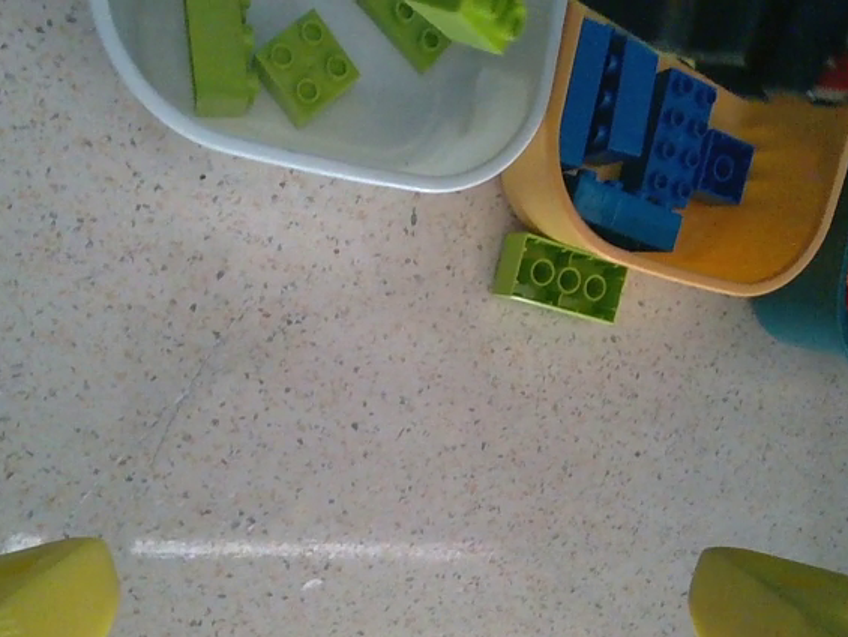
### To push the loose lime green brick at 560,277 toward the gripper, which side of it should your hand go on, left or right, as seen from the camera?
Right

### Where should a text box go to avoid covering the loose lime green brick at 560,277, right or left?
Left

### Which way should the light orange plastic tray at 754,256 slide to get farther from the centre of the photo, left or right?
Right

